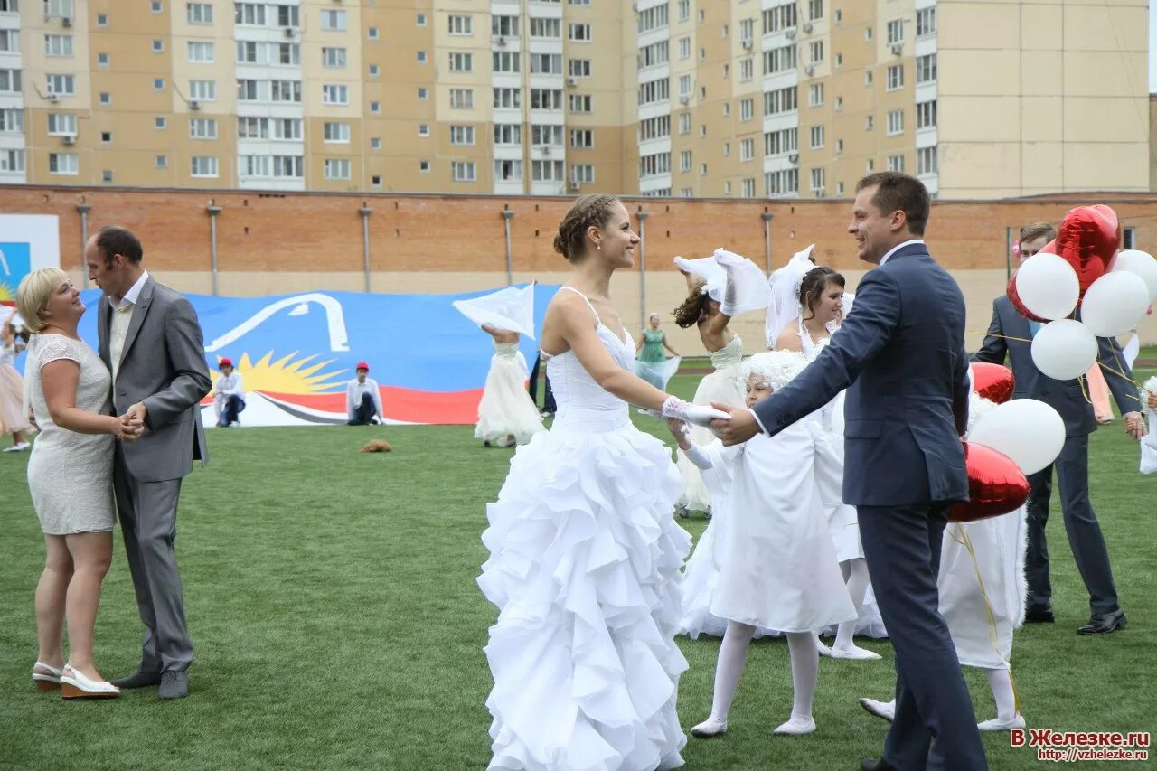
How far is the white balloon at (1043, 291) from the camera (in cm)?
571.1
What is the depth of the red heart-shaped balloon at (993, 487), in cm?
469.9
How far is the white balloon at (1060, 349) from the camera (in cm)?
587.1
